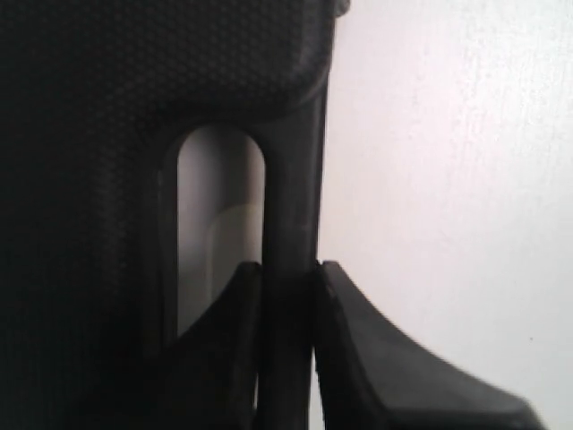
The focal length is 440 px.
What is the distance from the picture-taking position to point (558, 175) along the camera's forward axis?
14.7cm

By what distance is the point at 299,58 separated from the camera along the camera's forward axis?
90 mm

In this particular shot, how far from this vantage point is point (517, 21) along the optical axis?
0.446 ft

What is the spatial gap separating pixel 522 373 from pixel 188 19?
0.545ft

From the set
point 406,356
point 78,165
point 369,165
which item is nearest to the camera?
point 406,356

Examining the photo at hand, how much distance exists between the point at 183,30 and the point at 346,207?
0.078 metres

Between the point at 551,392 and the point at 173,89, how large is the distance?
17.4cm

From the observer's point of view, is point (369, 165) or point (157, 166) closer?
point (157, 166)

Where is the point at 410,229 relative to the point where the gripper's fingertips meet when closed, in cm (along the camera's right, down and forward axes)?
(4.0, -2.0, 2.8)

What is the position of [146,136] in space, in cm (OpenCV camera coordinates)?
(-3.0, -1.3, 9.5)

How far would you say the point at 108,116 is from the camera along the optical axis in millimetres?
92

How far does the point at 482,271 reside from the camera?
15.4 centimetres

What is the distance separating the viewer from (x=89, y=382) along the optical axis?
4.08 inches

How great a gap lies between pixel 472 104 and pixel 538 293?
0.073m

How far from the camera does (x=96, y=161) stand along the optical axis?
94mm

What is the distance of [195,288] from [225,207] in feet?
0.095

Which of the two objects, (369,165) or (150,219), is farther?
(369,165)

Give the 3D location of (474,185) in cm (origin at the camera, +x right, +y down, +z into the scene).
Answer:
(6.2, -0.3, 14.6)

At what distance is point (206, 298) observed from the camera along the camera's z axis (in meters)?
0.146

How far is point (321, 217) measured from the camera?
14.6cm

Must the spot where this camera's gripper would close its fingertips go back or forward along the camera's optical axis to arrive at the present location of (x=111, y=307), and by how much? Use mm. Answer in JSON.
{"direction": "back", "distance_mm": 19}

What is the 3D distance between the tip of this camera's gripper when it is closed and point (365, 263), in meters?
0.041

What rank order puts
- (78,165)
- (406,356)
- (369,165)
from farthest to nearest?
1. (369,165)
2. (78,165)
3. (406,356)

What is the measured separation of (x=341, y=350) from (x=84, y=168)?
64mm

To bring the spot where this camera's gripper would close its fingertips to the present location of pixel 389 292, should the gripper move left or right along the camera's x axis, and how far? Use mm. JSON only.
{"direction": "right", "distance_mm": 35}

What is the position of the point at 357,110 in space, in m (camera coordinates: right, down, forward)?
(0.023, -0.026, 0.137)

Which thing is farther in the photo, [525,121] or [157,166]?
[525,121]
